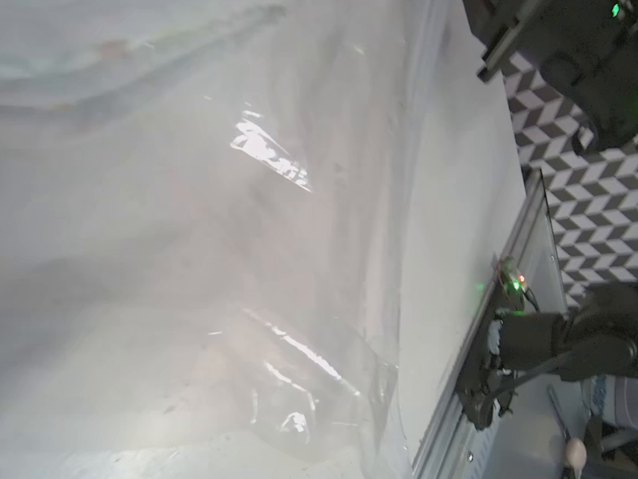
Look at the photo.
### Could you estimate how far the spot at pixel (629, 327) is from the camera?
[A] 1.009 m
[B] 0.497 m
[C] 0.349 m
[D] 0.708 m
C

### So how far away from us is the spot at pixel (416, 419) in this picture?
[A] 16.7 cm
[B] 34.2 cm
B

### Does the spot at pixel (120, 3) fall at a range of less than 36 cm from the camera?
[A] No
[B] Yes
B

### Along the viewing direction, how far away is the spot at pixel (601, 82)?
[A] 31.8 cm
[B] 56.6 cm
A

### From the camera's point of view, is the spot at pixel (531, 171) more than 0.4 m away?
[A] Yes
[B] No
A

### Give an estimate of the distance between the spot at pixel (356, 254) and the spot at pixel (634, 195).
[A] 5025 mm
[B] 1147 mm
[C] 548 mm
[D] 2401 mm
C

